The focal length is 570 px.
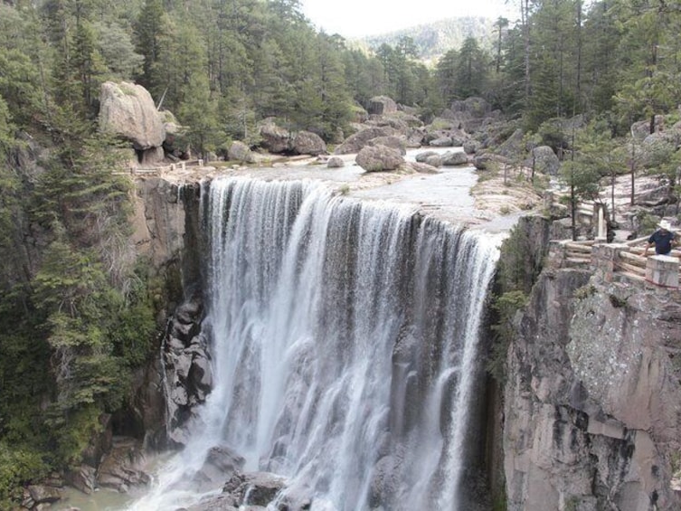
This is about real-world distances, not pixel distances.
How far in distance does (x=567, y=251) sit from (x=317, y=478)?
1281cm

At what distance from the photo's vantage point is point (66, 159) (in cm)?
2543

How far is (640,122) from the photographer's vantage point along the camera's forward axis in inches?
1101

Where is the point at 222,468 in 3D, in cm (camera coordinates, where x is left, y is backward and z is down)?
(491, -2361, 890)

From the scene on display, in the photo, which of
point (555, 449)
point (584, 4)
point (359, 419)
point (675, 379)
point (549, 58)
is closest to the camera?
point (675, 379)

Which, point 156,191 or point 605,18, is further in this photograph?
point 605,18

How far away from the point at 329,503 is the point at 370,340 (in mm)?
6012

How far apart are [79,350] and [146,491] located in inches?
257

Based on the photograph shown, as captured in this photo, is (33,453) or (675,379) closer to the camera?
(675,379)

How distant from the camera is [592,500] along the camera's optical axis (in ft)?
44.0

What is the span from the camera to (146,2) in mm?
45660

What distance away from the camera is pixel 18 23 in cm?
3619

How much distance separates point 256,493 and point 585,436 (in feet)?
39.2

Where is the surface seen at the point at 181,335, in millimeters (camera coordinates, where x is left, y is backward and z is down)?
(7837, -27845, 3918)

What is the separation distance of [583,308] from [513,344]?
3.06 metres

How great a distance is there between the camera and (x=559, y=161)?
29.7m

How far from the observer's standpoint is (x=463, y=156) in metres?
38.5

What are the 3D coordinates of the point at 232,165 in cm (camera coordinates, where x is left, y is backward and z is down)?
(689, -3626, -573)

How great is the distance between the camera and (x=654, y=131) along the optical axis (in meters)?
25.0

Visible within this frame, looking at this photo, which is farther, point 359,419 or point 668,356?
point 359,419

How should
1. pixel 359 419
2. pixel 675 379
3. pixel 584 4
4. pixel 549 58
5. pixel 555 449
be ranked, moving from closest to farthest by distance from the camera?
pixel 675 379
pixel 555 449
pixel 359 419
pixel 549 58
pixel 584 4

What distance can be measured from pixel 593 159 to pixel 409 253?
275 inches

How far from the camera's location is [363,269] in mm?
22387
